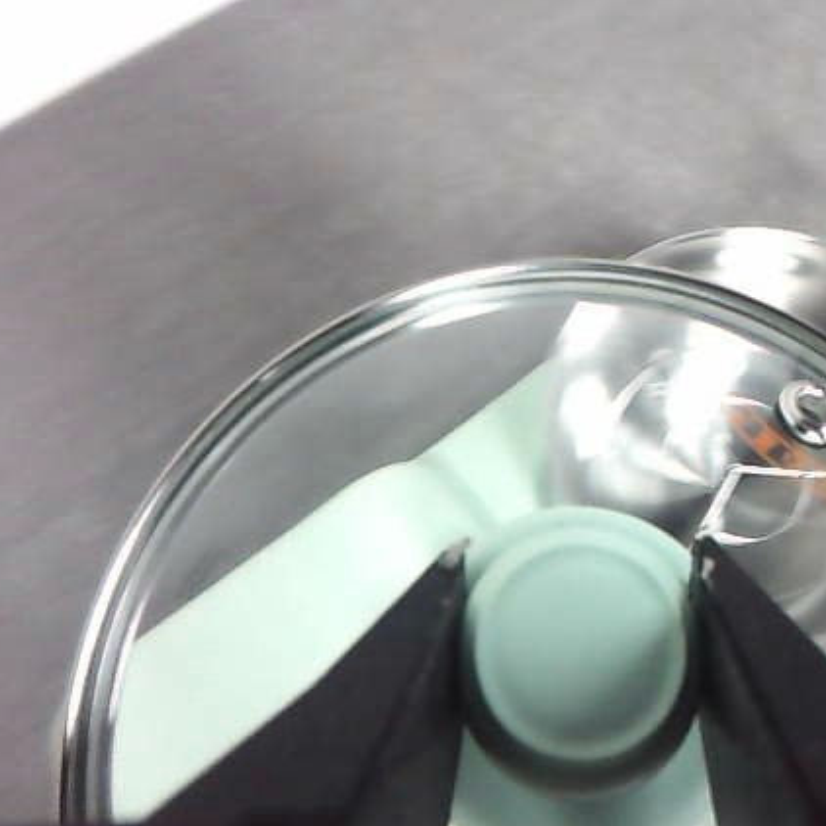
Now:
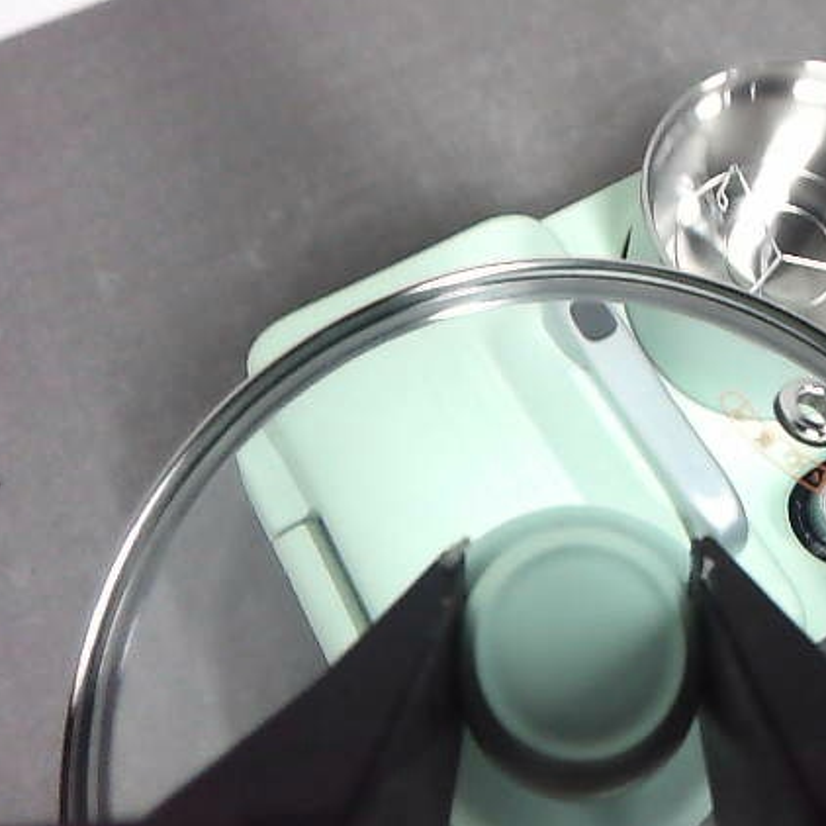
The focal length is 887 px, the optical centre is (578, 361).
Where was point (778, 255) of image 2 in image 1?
[731, 466]
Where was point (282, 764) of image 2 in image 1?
on the gripper
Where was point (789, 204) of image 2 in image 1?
[736, 395]
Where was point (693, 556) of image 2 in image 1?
on the gripper
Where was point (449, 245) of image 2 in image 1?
[300, 530]
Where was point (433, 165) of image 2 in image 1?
hidden
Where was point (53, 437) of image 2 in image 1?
out of view
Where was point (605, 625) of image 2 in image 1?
moved
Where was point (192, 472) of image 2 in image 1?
moved
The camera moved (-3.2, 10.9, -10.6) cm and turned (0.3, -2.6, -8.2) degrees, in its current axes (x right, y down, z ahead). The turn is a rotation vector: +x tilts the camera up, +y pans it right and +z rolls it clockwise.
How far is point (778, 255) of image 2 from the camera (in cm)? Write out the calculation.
In image 1: (731, 466)
Lens distortion: small
Without the rotation = (731, 466) rotated by (-0.3, 2.6, 8.2) degrees = (756, 495)
Shift in y = 495 − 255 = 240 px
Pixels from centre = 495 − 361 = 134 px
Depth = (focal length × move down − pixels from centre × move ahead) / shift = (887 × 10.9 − 134 × (-10.6)) / 240 = (9668.3 − (-1420.4)) / 240 = 11088.7 / 240 = 46.2 cm
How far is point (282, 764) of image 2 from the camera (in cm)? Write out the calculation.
In image 1: it moves with the camera, so can't triangulate
Estimated depth ≈ 7.3 cm
